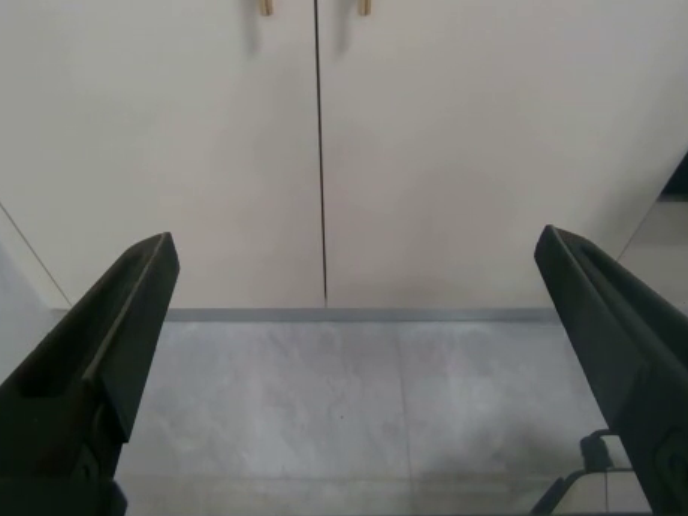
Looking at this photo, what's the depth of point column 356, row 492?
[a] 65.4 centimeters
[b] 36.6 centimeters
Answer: [a]
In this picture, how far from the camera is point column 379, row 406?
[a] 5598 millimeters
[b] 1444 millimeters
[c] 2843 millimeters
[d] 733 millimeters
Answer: [d]
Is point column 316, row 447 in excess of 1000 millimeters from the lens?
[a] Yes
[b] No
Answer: [b]
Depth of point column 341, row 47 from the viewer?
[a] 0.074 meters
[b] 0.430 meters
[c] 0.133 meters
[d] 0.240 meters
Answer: [b]
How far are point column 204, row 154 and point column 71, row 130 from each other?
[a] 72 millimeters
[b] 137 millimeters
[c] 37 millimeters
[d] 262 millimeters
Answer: [b]
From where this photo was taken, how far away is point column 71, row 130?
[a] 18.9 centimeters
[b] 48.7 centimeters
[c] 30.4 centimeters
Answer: [b]
